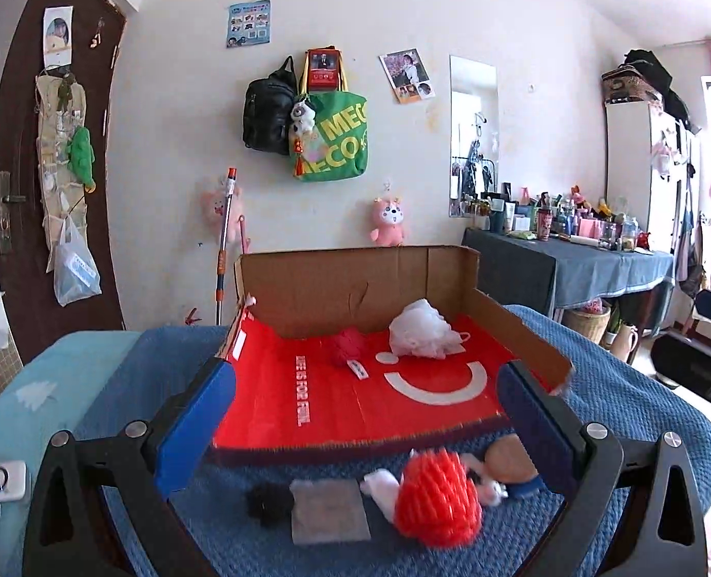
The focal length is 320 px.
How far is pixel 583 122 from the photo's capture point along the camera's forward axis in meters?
1.487

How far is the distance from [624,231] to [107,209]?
2640mm

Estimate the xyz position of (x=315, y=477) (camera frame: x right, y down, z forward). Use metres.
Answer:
(-0.036, 0.165, 0.240)

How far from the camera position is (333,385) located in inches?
14.59

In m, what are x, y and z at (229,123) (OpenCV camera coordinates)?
(-0.569, -0.727, 1.199)

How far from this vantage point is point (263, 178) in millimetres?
1308

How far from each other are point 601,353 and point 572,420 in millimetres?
474

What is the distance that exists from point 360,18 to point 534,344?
62.91 inches

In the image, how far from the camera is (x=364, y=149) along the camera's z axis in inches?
48.72

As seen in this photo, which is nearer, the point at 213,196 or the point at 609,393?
the point at 609,393

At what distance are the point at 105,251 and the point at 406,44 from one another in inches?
71.03

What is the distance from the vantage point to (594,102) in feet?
4.752

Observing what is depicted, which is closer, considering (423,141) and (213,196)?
(213,196)

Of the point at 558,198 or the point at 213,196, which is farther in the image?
the point at 558,198

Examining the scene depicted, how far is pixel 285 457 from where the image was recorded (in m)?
0.234

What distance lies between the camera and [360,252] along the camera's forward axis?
1.508 feet

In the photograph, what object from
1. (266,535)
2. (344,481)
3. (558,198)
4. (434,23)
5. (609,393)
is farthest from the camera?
(558,198)

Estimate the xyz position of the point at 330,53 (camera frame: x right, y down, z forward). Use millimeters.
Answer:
(-115, -1013, 1095)

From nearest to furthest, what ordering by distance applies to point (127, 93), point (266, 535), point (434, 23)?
point (266, 535)
point (127, 93)
point (434, 23)

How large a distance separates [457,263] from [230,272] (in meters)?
1.151

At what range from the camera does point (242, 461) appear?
233mm

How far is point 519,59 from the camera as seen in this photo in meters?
1.301

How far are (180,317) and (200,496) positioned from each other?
4.754ft
